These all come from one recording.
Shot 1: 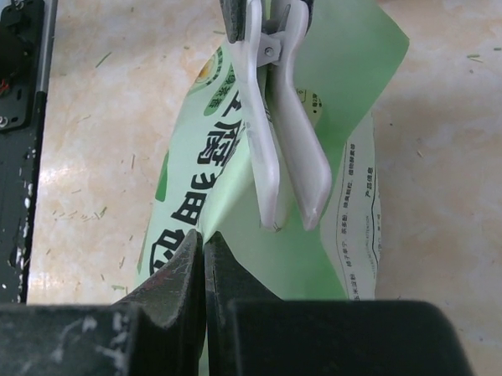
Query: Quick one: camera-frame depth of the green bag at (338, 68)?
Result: That's 19 centimetres.
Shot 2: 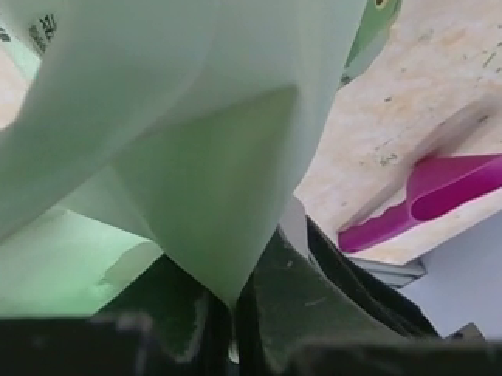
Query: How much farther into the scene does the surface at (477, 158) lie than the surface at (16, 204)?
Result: The gap is 49 centimetres.
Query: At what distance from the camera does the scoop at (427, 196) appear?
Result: I'd estimate 63 centimetres.
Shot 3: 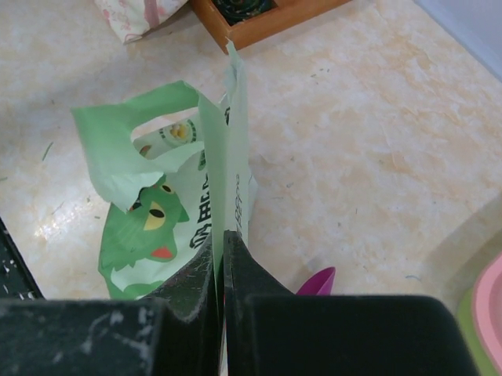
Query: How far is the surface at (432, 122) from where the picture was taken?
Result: Close to 51 centimetres.
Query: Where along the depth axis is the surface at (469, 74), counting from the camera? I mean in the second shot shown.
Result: Roughly 52 centimetres from the viewpoint.
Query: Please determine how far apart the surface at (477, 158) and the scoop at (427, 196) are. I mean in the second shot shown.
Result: Close to 7 centimetres.
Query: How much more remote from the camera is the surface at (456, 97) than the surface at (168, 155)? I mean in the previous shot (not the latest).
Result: Looks like 46 centimetres.
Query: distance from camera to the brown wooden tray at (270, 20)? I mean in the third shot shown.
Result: Approximately 49 centimetres.
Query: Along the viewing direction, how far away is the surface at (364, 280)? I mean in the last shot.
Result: It's about 41 centimetres away.
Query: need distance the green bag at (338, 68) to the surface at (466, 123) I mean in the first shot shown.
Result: I'd say 18 centimetres.
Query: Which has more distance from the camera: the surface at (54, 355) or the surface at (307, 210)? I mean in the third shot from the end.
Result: The surface at (307, 210) is further away.
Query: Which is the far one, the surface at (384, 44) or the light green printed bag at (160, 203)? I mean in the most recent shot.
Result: The surface at (384, 44) lies farther out.
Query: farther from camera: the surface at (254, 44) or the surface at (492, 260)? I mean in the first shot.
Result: The surface at (492, 260) is further.
